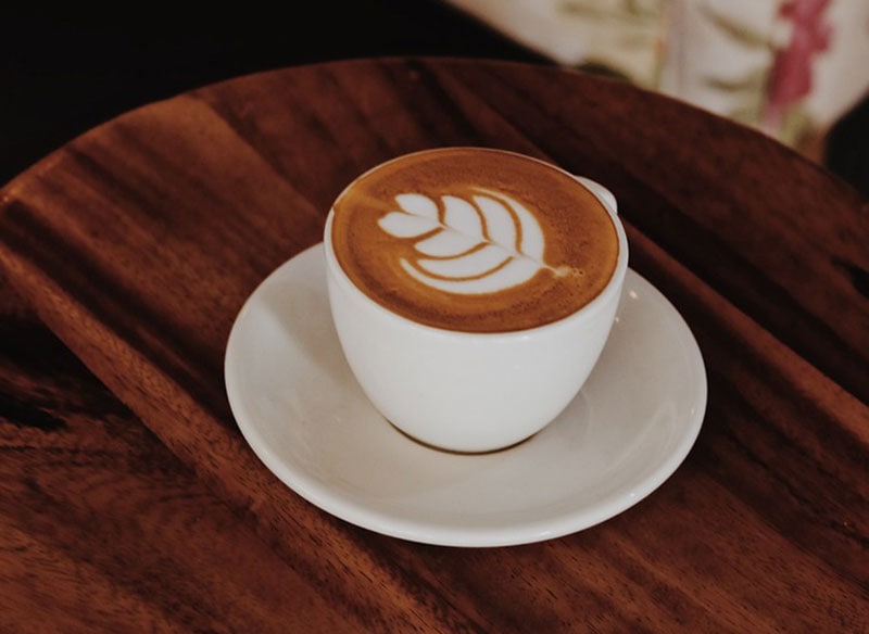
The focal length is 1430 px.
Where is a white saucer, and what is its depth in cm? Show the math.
Position in the image: (446, 485)
Edges: (231, 407), (691, 443)
Size in the image = sqrt((691 - 231)^2 + (443 - 407)^2) = 461 px
True size ≈ 14.9 cm
Depth = focal length * true size / size in the image = 1430 * 14.9 / 461 = 46.2 cm
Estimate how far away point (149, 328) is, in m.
0.508
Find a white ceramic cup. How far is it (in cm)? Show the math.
Position in the image: (471, 364)
Edges: (352, 368), (600, 353)
Size in the image = sqrt((600 - 352)^2 + (368 - 353)^2) = 248 px
True size ≈ 7.6 cm
Depth = focal length * true size / size in the image = 1430 * 7.6 / 248 = 43.8 cm
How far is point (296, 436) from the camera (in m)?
0.456
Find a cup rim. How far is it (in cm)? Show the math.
Position in the image: (488, 334)
Edges: (325, 252), (627, 269)
Size in the image = sqrt((627 - 325)^2 + (269 - 252)^2) = 302 px
True size ≈ 9.3 cm
Depth = focal length * true size / size in the image = 1430 * 9.3 / 302 = 44.0 cm
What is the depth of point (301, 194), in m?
0.574
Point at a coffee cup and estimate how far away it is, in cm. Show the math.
Position in the image: (471, 290)
Edges: (445, 448), (495, 151)
Size in the image = sqrt((495 - 445)^2 + (448 - 151)^2) = 301 px
True size ≈ 9.4 cm
Depth = focal length * true size / size in the image = 1430 * 9.4 / 301 = 44.7 cm
